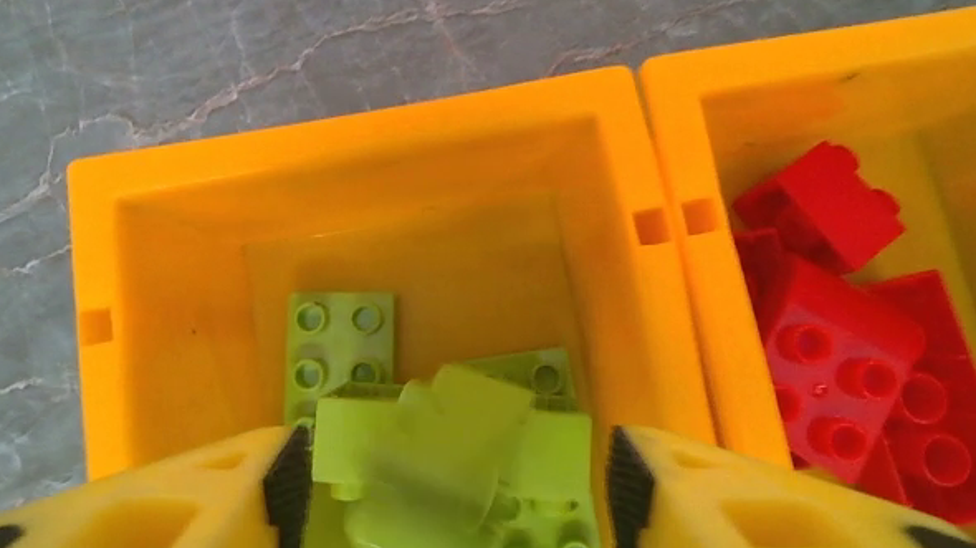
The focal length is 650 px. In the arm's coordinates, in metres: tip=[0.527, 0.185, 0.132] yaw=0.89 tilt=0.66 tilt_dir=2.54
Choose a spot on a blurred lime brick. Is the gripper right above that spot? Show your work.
Blurred lime brick: at (442, 461)
Spot straight below the gripper: (473, 415)
Gap right in the picture ≈ -0.007 m
Gap up in the picture ≈ -0.010 m
Picture right, in the arm's axes = (cos(yaw), sin(yaw)) = (cos(0.89), sin(0.89)) = (0.629, 0.777)
Picture up, in the arm's axes = (-sin(yaw), cos(yaw)) = (-0.777, 0.629)
Move = gap right * picture right + gap up * picture up = -0.007 * (0.629, 0.777) + (-0.010) * (-0.777, 0.629) = (0.003, -0.012) m
Target = tip + move = (0.527, 0.185) + (0.003, -0.012) = (0.530, 0.173) m
Distance to move = sqrt(0.003^2 + (-0.012)^2) = 0.012 m
Lined up (within 0.02 m)? 0.012 < 0.02, so yes
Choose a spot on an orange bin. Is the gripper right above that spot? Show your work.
Orange bin: at (351, 177)
Spot straight below the gripper: (473, 415)
Gap right in the picture ≈ -0.026 m
Gap up in the picture ≈ 0.052 m
Picture right, in the arm's axes = (cos(yaw), sin(yaw)) = (cos(0.89), sin(0.89)) = (0.629, 0.777)
Picture up, in the arm's axes = (-sin(yaw), cos(yaw)) = (-0.777, 0.629)
Move = gap right * picture right + gap up * picture up = -0.026 * (0.629, 0.777) + 0.052 * (-0.777, 0.629) = (-0.057, 0.013) m
Target = tip + move = (0.527, 0.185) + (-0.057, 0.013) = (0.470, 0.198) m
Distance to move = sqrt((-0.057)^2 + 0.013^2) = 0.058 m
Lined up (within 0.02 m)? 0.058 >= 0.02, so no
